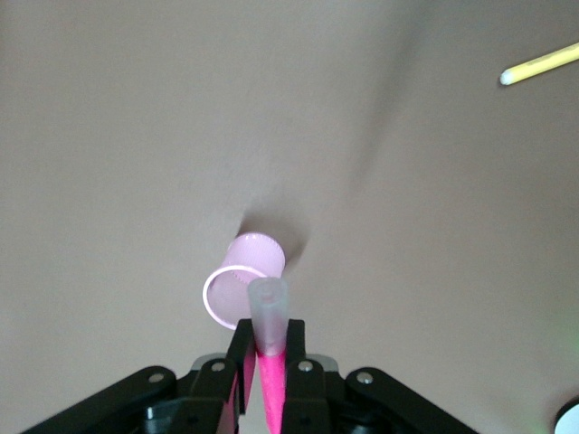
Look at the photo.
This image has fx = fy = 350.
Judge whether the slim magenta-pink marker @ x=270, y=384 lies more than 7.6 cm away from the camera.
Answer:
yes
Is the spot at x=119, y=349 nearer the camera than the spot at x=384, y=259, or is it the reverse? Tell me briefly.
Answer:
the spot at x=384, y=259
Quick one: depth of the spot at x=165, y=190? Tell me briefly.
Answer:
About 46.9 cm from the camera.
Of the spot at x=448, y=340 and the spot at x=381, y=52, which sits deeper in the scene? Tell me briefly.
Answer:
The spot at x=448, y=340 is further away.
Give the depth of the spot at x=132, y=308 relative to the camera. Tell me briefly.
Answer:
It's 55.1 cm away.
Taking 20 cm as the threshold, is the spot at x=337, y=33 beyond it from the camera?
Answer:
yes
